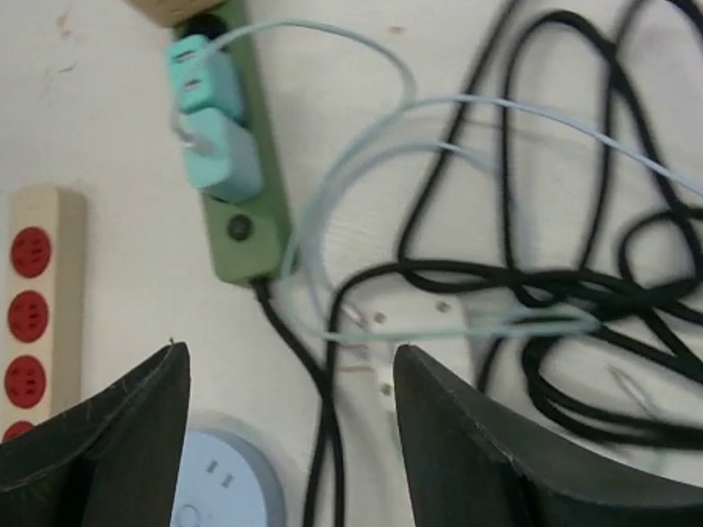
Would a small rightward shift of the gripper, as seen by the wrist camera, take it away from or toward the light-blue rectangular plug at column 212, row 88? away from
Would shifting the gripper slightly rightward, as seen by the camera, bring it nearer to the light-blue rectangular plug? no
